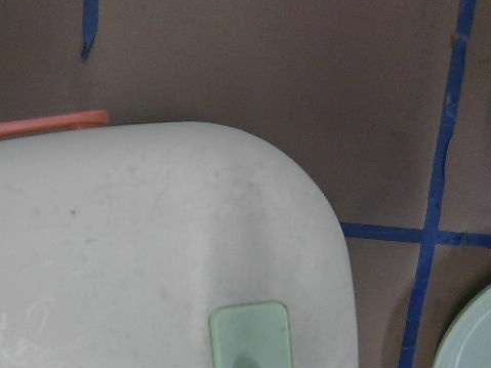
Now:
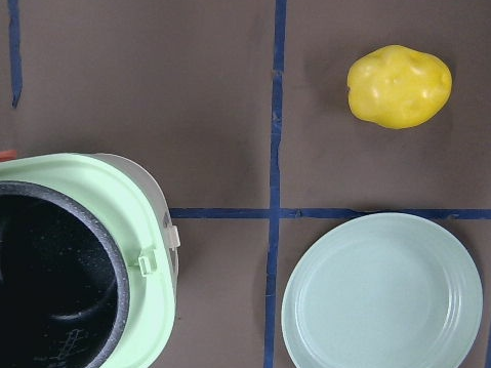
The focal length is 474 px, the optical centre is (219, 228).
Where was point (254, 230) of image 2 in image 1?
[398, 257]
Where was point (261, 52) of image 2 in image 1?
[442, 7]
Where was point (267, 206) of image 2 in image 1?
[420, 226]
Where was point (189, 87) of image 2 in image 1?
[332, 50]
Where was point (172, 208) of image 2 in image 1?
hidden
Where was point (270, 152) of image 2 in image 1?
[435, 150]
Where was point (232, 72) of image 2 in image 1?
[396, 32]
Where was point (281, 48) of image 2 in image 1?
[470, 4]
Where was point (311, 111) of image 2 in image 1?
out of view
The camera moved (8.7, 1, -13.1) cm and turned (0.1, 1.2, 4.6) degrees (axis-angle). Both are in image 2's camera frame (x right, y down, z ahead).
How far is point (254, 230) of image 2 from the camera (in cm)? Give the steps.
Same point in image 1: (398, 257)
Lens distortion: small
Corrected for the turn = (398, 257) rotated by (-0.1, -1.2, -4.6) degrees = (389, 244)
Shift in x = 389 - 254 = 135 px
Pixels from centre = 389 - 219 = 170 px
Depth = (focal length · move right - pixels from centre · move ahead) / shift = (474 · 8.7 - 170 · (-13.1)) / 135 = (4123.8 - (-2227)) / 135 = 6350.8 / 135 = 47.0 cm
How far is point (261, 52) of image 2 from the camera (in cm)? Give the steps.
Same point in image 1: (442, 7)
Lens distortion: small
Corrected for the turn = (442, 7) rotated by (-0.1, -1.2, -4.6) degrees = (412, -7)
Shift in x = 412 - 261 = 151 px
Pixels from centre = 412 - 219 = 193 px
Depth = (focal length · move right - pixels from centre · move ahead) / shift = (474 · 8.7 - 193 · (-13.1)) / 151 = (4123.8 - (-2528.3)) / 151 = 6652.1 / 151 = 44.1 cm
